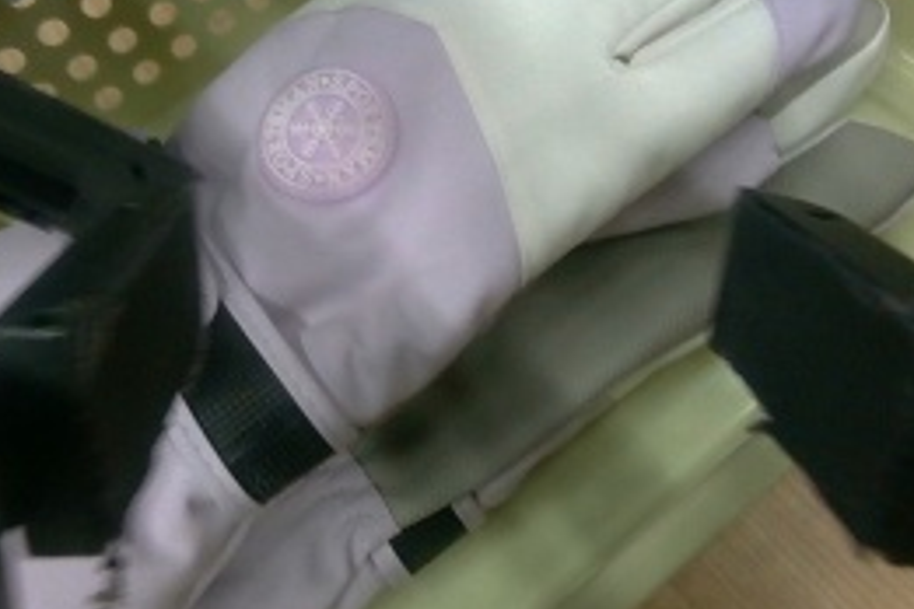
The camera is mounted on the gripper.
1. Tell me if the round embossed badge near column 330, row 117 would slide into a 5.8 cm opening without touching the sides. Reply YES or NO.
YES
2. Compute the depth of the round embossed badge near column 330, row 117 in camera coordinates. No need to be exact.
Maybe 6 in.
